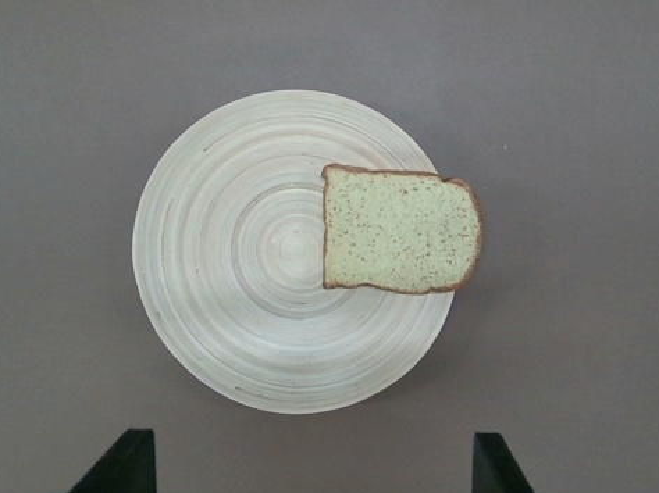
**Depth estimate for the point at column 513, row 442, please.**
~54.6 centimetres.

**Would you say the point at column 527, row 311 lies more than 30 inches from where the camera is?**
No.

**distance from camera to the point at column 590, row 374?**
~53.2 centimetres.

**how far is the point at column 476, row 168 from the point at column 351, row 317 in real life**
~18.7 centimetres.

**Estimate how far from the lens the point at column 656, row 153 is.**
~50.1 centimetres.

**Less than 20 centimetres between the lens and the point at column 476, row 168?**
No.

